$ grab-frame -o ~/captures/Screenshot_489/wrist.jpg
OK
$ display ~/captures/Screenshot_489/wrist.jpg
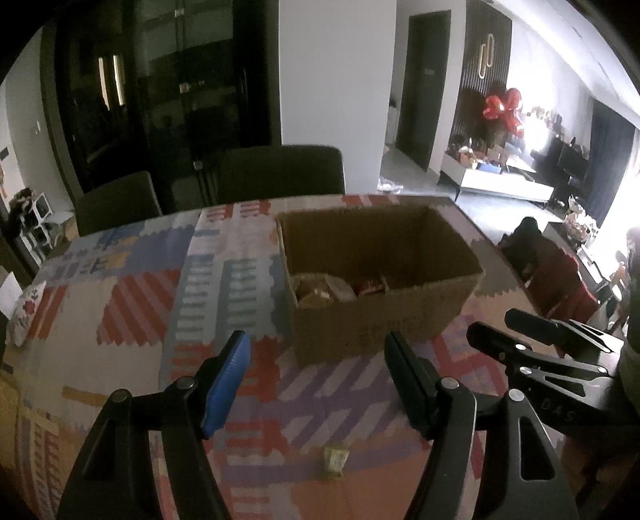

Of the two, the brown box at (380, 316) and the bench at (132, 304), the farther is the bench.
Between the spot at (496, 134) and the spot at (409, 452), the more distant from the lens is the spot at (496, 134).
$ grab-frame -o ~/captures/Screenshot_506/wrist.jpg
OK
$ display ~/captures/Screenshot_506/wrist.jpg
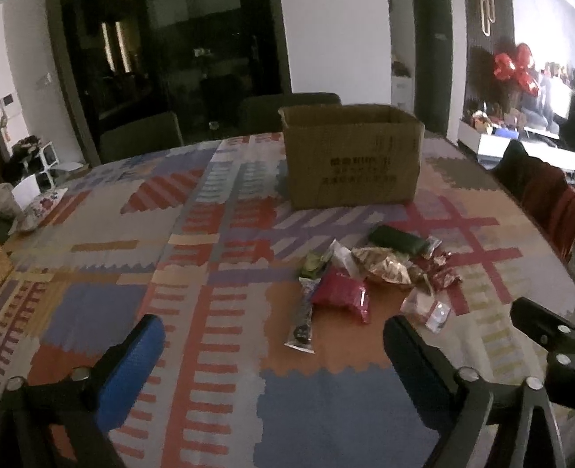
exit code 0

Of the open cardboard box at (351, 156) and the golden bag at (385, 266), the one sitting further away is the open cardboard box.
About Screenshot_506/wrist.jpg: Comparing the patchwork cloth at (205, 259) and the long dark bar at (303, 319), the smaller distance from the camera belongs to the long dark bar.
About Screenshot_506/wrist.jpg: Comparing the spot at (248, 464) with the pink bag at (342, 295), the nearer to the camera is the spot at (248, 464).
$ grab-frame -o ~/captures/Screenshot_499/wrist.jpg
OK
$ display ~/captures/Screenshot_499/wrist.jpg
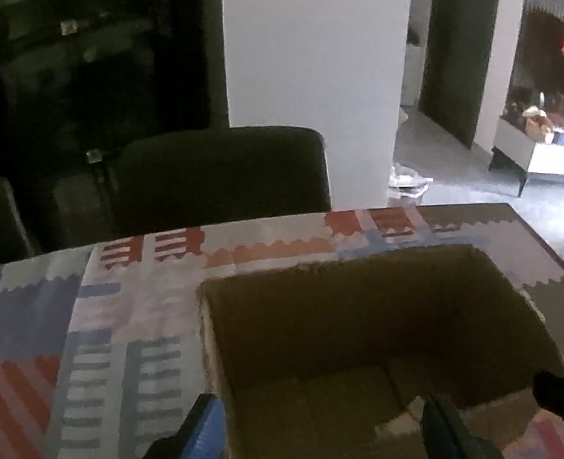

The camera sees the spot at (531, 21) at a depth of one hundred eighty-three centimetres.
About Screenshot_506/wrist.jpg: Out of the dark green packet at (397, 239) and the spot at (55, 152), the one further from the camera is the spot at (55, 152).
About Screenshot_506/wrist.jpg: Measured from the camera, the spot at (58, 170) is one hundred forty-six centimetres away.
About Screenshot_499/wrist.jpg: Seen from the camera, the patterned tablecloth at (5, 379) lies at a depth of thirty-nine centimetres.
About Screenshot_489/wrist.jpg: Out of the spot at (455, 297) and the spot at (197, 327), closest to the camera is the spot at (455, 297).
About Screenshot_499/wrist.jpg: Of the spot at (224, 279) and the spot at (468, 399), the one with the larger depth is the spot at (468, 399).
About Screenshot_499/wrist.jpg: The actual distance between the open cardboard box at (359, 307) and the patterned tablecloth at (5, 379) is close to forty-four centimetres.
